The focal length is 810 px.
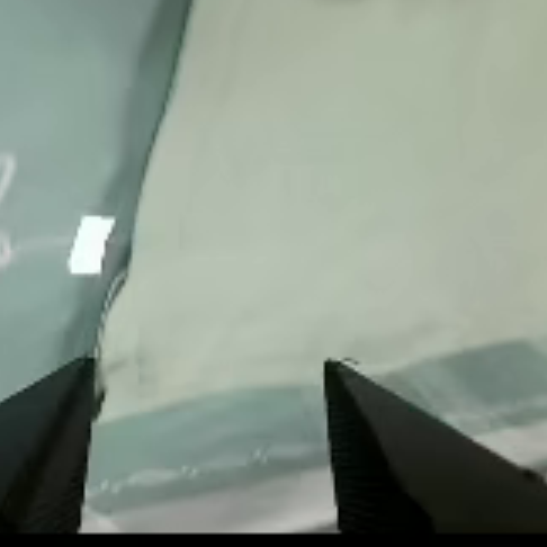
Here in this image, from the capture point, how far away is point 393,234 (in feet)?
0.978

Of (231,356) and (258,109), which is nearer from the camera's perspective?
(258,109)

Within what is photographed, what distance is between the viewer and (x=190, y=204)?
23.9 centimetres

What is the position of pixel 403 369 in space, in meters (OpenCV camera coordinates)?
(0.056, 0.042, 0.358)

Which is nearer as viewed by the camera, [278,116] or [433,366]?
[278,116]

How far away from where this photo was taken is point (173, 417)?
0.293 m

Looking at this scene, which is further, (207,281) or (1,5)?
(207,281)

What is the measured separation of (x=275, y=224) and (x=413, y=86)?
6.2 centimetres

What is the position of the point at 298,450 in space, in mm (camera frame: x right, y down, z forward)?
(11, 77, 353)

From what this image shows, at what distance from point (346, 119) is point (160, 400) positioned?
115 mm

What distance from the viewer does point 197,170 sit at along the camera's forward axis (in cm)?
23.3

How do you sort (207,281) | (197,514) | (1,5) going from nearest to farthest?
(1,5) < (207,281) < (197,514)

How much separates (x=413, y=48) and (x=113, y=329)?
127 mm

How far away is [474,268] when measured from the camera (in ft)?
1.112

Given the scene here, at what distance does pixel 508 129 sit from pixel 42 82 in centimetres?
17.6

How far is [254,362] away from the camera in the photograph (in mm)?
299

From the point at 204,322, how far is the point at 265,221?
0.134 feet

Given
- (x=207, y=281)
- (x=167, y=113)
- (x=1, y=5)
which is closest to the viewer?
(x=1, y=5)

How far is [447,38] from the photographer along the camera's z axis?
10.11 inches

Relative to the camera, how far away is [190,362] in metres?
0.280

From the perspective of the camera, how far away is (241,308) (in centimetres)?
27.7

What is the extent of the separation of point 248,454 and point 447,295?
0.344 feet

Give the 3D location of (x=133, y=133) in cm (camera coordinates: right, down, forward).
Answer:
(-3.8, -3.8, 21.5)
